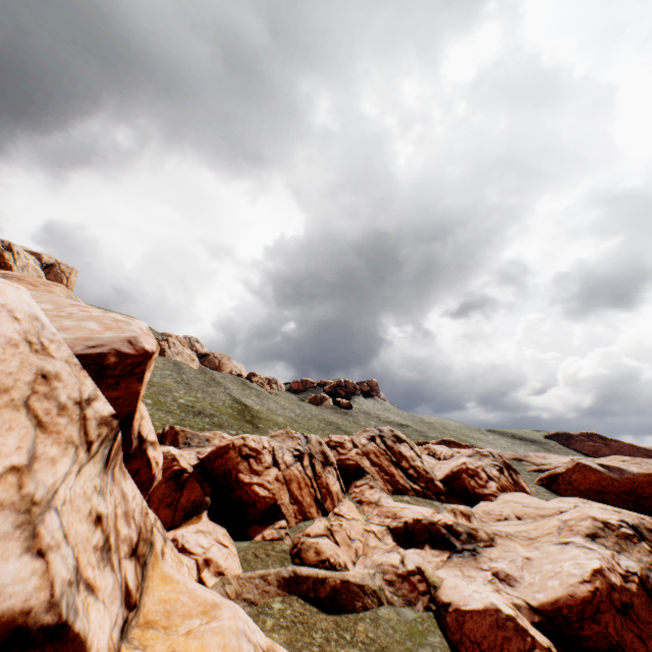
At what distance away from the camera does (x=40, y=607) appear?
5.19 metres

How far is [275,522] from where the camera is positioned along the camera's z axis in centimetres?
2664

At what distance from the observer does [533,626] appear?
18.3 meters

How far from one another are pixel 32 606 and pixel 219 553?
19.2 meters

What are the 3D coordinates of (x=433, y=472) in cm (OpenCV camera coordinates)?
(1499, 2039, 4547)

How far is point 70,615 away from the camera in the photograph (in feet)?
18.4

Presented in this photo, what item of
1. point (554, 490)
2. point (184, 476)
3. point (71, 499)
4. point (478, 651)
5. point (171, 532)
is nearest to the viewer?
point (71, 499)

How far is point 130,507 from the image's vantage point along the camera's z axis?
9.92 meters

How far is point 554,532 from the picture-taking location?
995 inches

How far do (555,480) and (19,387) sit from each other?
67.5 metres

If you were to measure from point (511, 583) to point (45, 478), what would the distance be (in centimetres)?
2738

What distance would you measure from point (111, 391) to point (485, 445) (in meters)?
83.4

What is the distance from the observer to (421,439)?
73.4 m

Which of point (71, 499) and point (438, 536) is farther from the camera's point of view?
point (438, 536)

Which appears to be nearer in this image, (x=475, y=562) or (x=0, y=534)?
(x=0, y=534)

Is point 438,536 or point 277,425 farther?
point 277,425

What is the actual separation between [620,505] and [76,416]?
2669 inches

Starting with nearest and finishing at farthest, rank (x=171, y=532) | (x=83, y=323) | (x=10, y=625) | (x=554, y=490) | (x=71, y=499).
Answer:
1. (x=10, y=625)
2. (x=71, y=499)
3. (x=83, y=323)
4. (x=171, y=532)
5. (x=554, y=490)

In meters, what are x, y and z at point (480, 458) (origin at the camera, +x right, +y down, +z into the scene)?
(22.28, 19.19, 47.06)

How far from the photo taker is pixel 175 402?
5559cm

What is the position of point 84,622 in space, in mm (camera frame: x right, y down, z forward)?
(-4404, 5405, 5934)

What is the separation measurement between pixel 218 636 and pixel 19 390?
8327mm

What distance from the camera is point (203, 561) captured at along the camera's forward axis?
66.3ft
